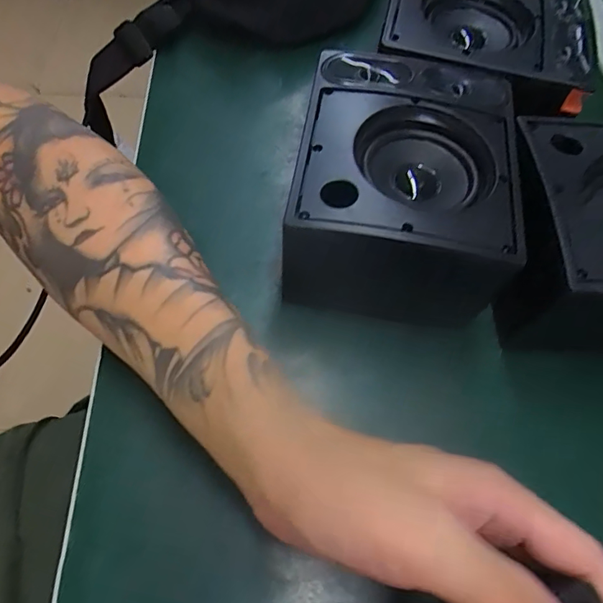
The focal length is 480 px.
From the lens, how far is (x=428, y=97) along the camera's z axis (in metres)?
0.276

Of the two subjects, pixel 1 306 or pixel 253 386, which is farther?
pixel 1 306

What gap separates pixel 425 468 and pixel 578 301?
127 millimetres

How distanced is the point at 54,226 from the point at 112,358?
2.87 inches

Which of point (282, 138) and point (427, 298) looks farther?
point (282, 138)

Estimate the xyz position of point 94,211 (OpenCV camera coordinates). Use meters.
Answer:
(-0.104, -0.045, 0.240)

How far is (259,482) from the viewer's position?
19.0 centimetres

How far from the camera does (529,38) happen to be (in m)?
0.319

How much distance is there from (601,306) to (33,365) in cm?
116.2

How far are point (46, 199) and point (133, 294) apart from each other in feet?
0.230

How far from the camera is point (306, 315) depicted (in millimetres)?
303

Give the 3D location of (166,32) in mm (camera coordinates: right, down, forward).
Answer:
(-114, -227, 405)

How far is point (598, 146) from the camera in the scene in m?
0.269

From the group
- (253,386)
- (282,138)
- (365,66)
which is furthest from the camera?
(282,138)

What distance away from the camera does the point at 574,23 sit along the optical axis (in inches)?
12.87

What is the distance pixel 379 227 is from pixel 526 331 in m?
0.106

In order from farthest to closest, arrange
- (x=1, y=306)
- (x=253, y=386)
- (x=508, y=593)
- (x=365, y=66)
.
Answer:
(x=1, y=306), (x=365, y=66), (x=253, y=386), (x=508, y=593)

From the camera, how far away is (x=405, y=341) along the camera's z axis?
303mm

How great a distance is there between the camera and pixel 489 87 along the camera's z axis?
0.937 ft

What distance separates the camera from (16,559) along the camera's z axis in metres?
0.365

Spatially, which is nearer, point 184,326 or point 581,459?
point 184,326

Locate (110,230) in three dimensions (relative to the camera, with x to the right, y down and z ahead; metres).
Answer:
(-0.094, -0.035, 0.236)

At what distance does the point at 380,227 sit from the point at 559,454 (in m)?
0.204
